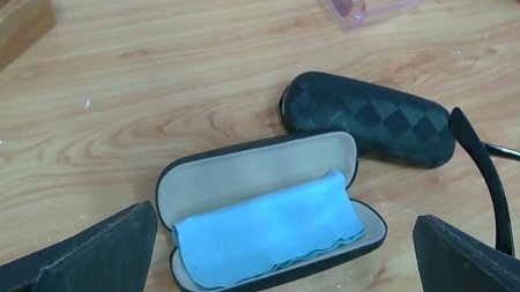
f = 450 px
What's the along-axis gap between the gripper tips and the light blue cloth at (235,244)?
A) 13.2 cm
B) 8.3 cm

B

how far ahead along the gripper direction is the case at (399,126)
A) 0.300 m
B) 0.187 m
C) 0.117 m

B

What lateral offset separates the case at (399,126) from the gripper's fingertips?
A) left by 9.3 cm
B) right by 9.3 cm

B

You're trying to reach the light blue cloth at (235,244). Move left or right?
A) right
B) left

B

